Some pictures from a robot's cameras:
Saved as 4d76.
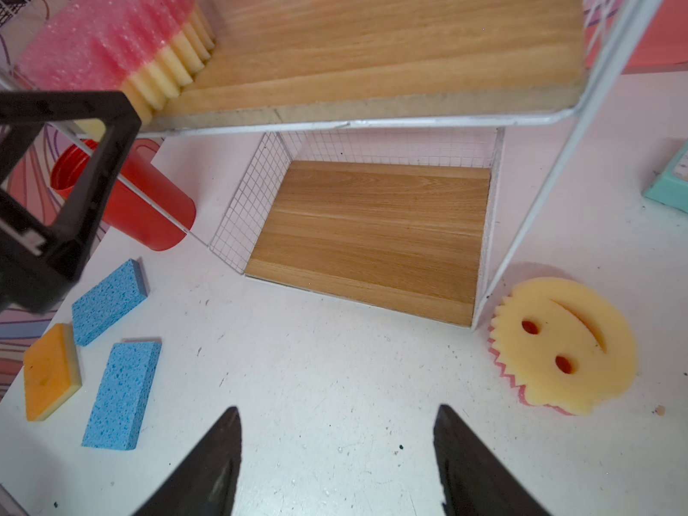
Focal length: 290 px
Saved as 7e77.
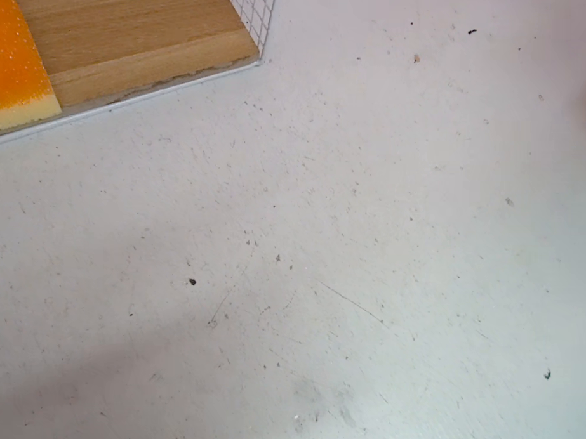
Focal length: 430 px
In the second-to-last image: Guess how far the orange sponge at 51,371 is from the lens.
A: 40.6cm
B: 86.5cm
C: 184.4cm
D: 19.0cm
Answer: A
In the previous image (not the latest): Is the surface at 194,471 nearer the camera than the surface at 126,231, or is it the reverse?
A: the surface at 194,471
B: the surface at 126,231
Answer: A
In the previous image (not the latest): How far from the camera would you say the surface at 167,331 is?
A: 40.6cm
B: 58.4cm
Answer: A
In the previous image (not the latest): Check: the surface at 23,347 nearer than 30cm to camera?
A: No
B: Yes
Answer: A
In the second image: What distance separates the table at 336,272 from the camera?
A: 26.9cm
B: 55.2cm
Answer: A
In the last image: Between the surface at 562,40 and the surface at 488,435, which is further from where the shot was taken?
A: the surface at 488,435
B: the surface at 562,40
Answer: B
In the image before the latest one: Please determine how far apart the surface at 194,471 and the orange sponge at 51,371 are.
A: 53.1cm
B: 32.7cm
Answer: A
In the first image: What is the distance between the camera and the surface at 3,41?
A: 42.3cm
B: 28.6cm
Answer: A
